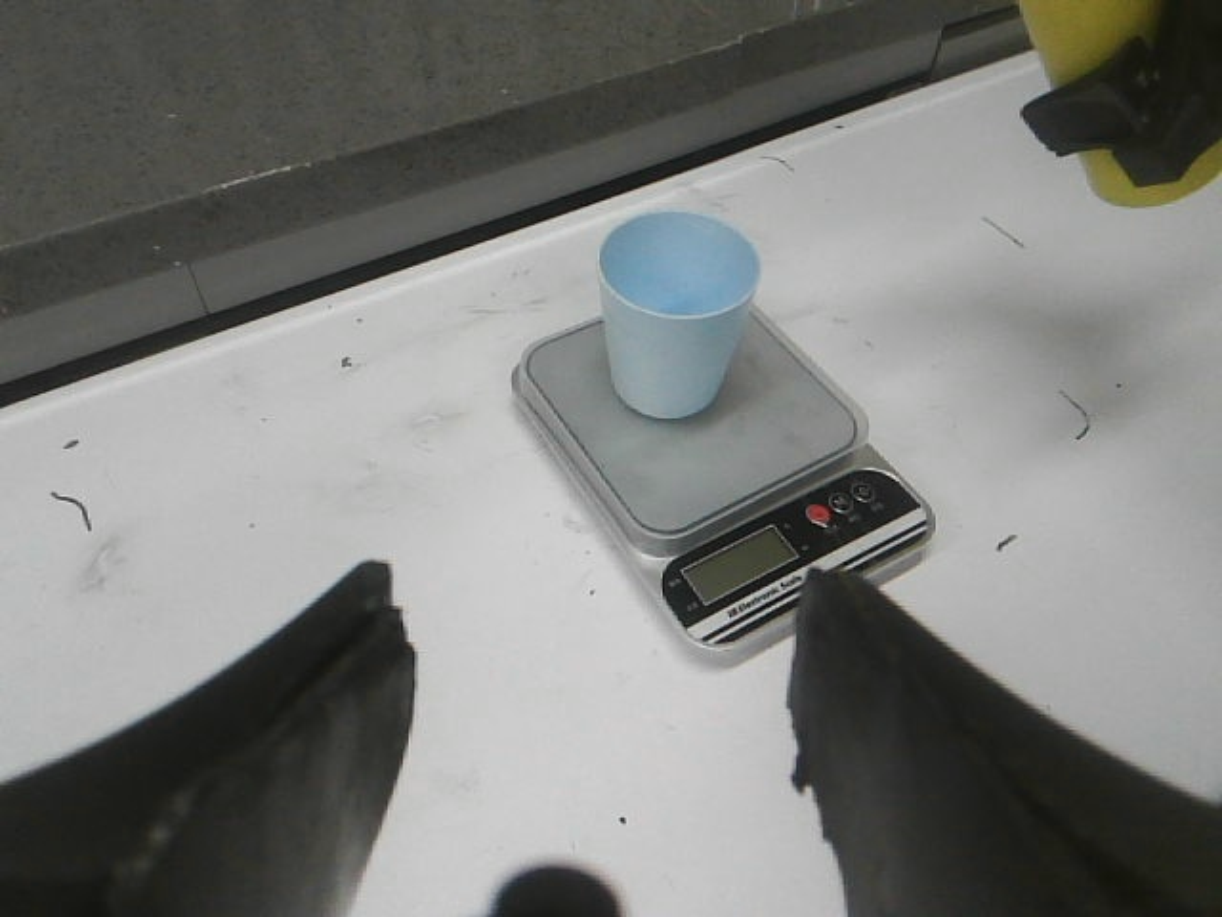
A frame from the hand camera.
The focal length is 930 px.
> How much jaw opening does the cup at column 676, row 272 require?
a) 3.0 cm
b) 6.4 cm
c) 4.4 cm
b
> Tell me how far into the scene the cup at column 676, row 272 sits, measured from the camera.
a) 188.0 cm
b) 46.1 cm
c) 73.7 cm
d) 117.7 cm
b
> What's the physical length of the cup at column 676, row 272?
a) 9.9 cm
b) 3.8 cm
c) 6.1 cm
a
